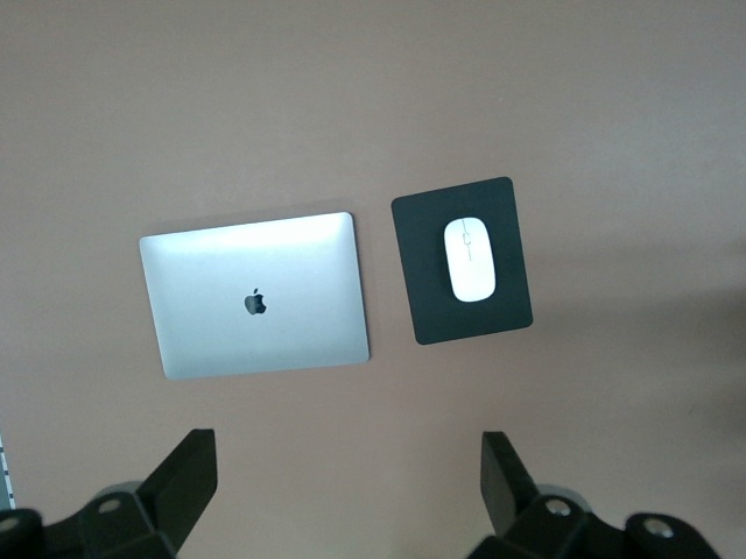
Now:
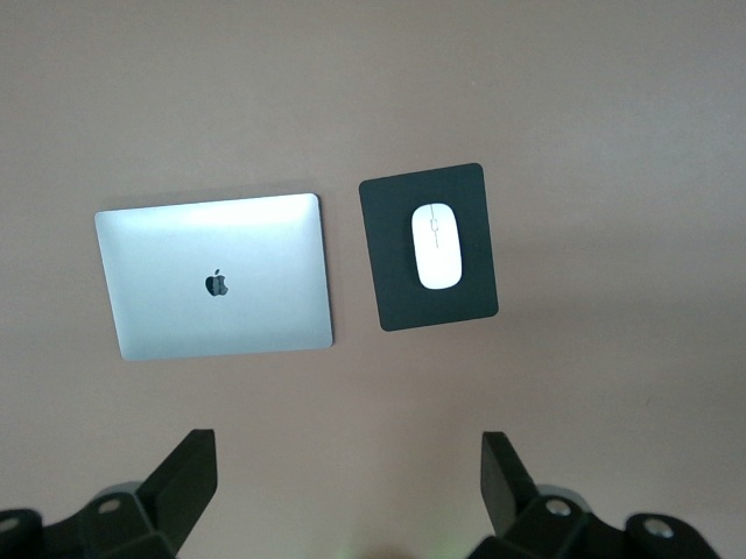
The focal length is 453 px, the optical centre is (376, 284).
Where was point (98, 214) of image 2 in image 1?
[142, 239]
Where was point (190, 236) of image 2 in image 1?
[229, 258]
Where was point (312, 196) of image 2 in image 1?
[346, 214]
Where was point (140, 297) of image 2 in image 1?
[182, 317]
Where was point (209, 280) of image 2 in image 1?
[248, 299]
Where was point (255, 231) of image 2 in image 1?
[292, 250]
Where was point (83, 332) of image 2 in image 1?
[128, 353]
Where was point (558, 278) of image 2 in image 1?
[592, 288]
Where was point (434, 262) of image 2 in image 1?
[467, 275]
